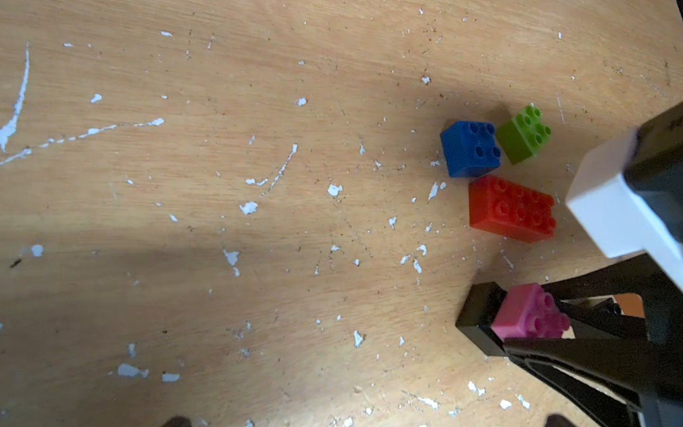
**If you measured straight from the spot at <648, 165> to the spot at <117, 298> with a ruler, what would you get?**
7.7 in

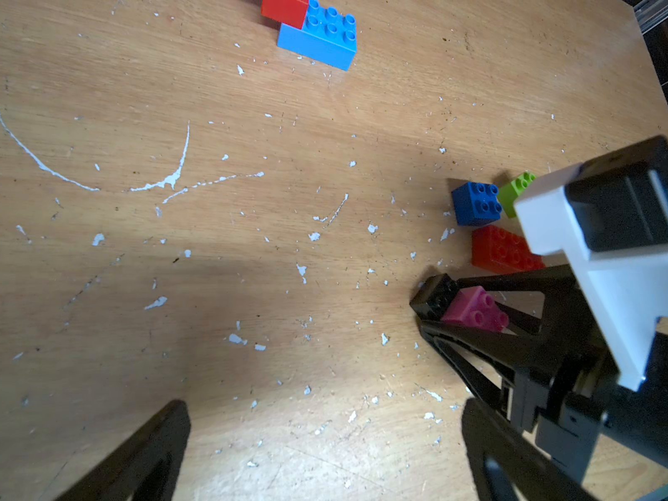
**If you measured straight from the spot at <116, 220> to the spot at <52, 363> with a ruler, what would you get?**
2.9 in

